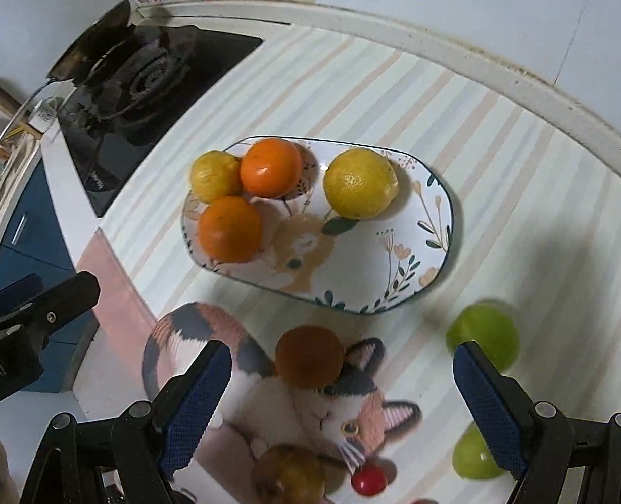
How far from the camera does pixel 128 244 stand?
15.15 inches

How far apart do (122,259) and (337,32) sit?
1.535ft

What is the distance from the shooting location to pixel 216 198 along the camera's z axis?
0.981 feet

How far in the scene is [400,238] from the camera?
275 mm

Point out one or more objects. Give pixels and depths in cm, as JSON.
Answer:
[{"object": "floral plate", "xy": [409, 240], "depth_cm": 27.1}, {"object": "brown pear", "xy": [288, 480], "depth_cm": 19.4}]

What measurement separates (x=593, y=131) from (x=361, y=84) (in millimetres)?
297

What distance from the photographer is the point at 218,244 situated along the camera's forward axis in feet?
0.899

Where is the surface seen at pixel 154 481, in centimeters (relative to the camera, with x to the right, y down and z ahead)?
(-3.6, 4.9, 4.8)

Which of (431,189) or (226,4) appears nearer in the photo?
(431,189)

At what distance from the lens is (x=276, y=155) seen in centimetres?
28.3

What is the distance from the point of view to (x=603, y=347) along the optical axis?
191 millimetres

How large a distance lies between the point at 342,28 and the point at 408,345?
1.487 feet

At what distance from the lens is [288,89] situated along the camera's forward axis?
38.7 cm

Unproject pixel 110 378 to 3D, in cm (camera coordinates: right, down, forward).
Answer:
(-103.8, 62.5, 126.4)

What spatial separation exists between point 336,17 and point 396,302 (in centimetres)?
42.6

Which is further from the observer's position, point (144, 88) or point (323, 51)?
point (144, 88)

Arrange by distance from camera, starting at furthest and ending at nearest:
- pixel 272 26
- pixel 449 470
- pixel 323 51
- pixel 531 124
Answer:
pixel 272 26 > pixel 323 51 > pixel 531 124 > pixel 449 470

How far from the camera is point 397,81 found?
1.128 feet
